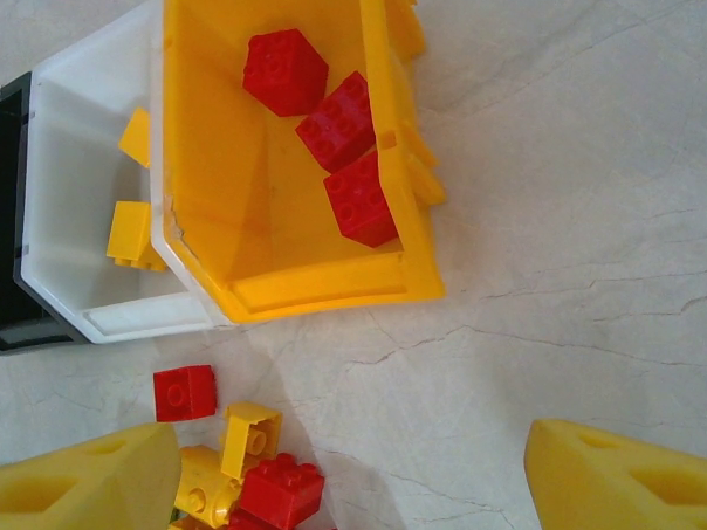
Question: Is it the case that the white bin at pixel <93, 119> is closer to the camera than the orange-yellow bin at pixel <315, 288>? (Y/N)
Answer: N

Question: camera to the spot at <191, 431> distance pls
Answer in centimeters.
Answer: Around 29.6 cm.

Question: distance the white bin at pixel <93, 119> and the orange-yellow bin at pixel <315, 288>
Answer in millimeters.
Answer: Around 217 mm, point to point.

